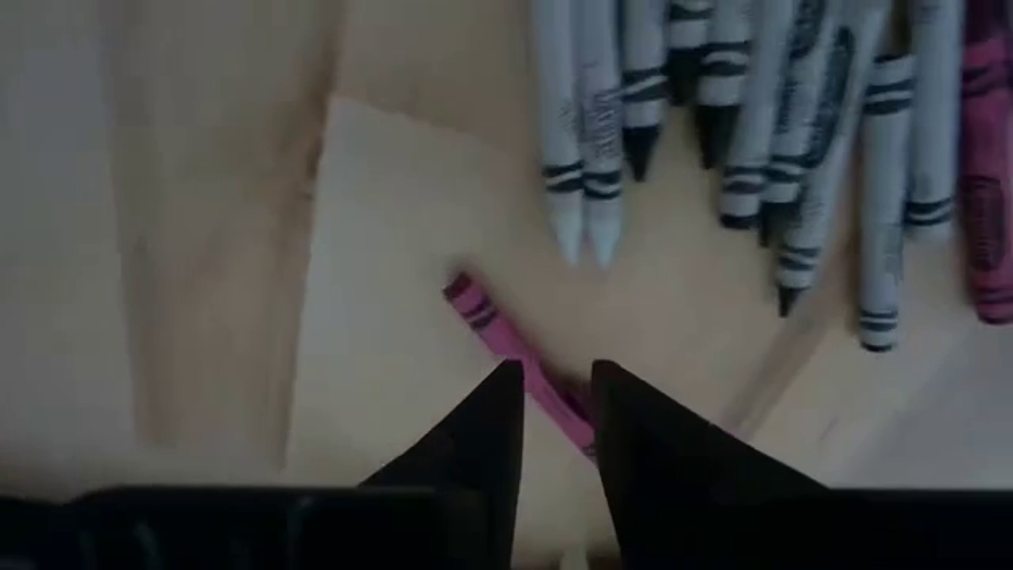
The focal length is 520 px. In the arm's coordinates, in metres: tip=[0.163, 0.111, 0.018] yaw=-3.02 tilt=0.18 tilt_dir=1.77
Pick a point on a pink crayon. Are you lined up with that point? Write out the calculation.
Pink crayon: pixel (469, 300)
Where the gripper would land: (549, 292)
Error right in the image ~ -0.021 m
Error up in the image ~ 0.001 m
Image right, in the arm's axes = (cos(yaw), sin(yaw)) = (cos(-3.02), sin(-3.02)) = (-0.993, -0.121)
Image up, in the arm's axes = (-sin(yaw), cos(yaw)) = (0.121, -0.993)
Move = error right * image right + error up * image up = -0.021 * (-0.993, -0.121) + 0.001 * (0.121, -0.993) = (0.021, 0.002) m
Target = tip + move = (0.163, 0.111) + (0.021, 0.002) = (0.184, 0.113) m
Length of the move = sqrt(0.021**2 + 0.002**2) = 0.021 m
Lined up (within 0.02 m)? 0.021 >= 0.02, so no
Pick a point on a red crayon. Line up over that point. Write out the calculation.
Red crayon: pixel (986, 95)
Where the gripper would land: (549, 292)
Error right in the image ~ 0.090 m
Error up in the image ~ 0.051 m
Image right, in the arm's axes = (cos(yaw), sin(yaw)) = (cos(-3.02), sin(-3.02)) = (-0.993, -0.121)
Image up, in the arm's axes = (-sin(yaw), cos(yaw)) = (0.121, -0.993)
Move = error right * image right + error up * image up = 0.090 * (-0.993, -0.121) + 0.051 * (0.121, -0.993) = (-0.083, -0.062) m
Target = tip + move = (0.163, 0.111) + (-0.083, -0.062) = (0.080, 0.049) m
Length of the move = sqrt((-0.083)**2 + (-0.062)**2) = 0.104 m
Lined up before the move (within 0.02 m)? 0.104 >= 0.02, so no
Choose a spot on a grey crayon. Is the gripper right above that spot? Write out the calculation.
Grey crayon: pixel (857, 41)
Where the gripper would land: (549, 292)
Error right in the image ~ 0.058 m
Error up in the image ~ 0.062 m
Image right, in the arm's axes = (cos(yaw), sin(yaw)) = (cos(-3.02), sin(-3.02)) = (-0.993, -0.121)
Image up, in the arm's axes = (-sin(yaw), cos(yaw)) = (0.121, -0.993)
Move = error right * image right + error up * image up = 0.058 * (-0.993, -0.121) + 0.062 * (0.121, -0.993) = (-0.050, -0.069) m
Target = tip + move = (0.163, 0.111) + (-0.050, -0.069) = (0.113, 0.042) m
Length of the move = sqrt((-0.050)**2 + (-0.069)**2) = 0.085 m
Lined up (within 0.02 m)? 0.085 >= 0.02, so no
